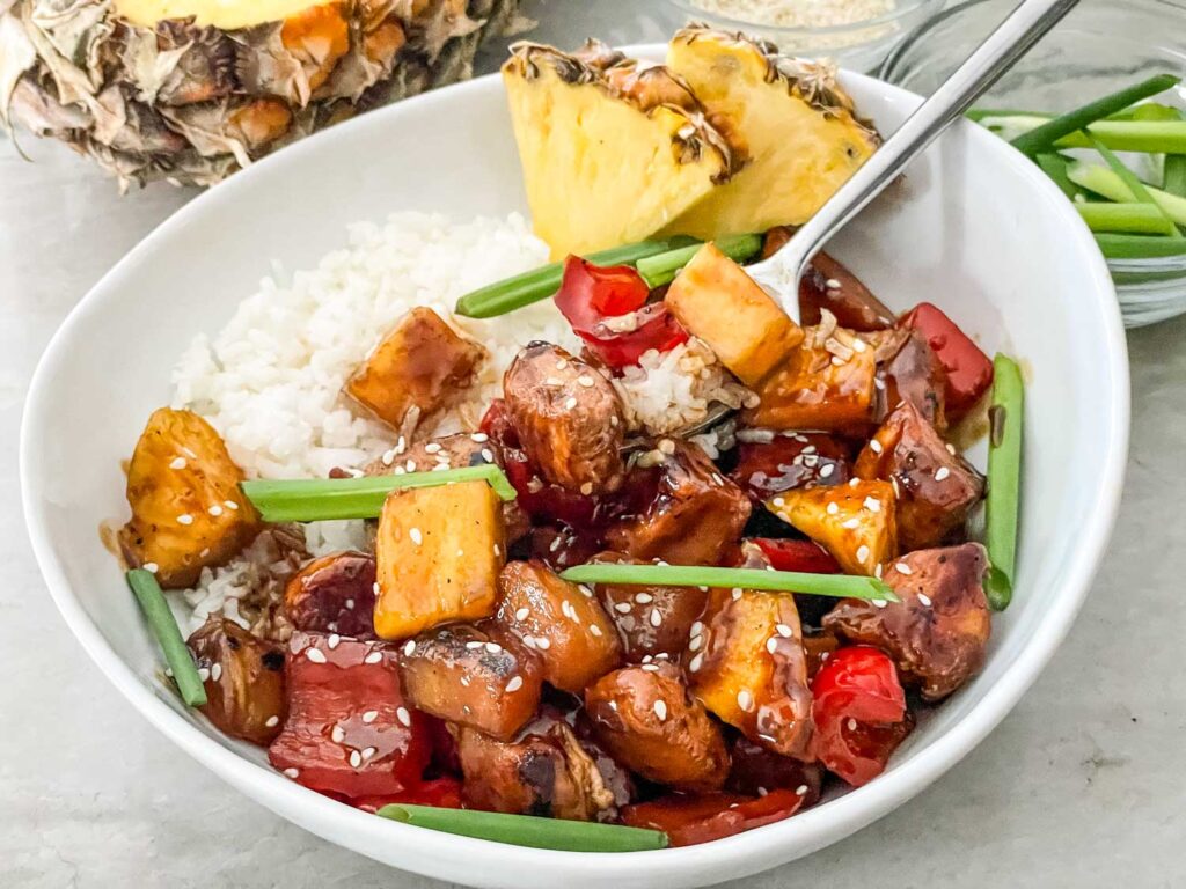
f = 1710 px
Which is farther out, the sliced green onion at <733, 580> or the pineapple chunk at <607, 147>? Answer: The pineapple chunk.
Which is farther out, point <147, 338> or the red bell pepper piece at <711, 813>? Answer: Point <147, 338>.
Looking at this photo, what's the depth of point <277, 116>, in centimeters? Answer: 44.1 centimeters.
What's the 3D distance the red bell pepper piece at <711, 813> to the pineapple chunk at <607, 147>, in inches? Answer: 6.3 inches.
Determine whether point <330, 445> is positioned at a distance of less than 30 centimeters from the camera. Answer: No.
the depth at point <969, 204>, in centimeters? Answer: 38.7 centimeters.
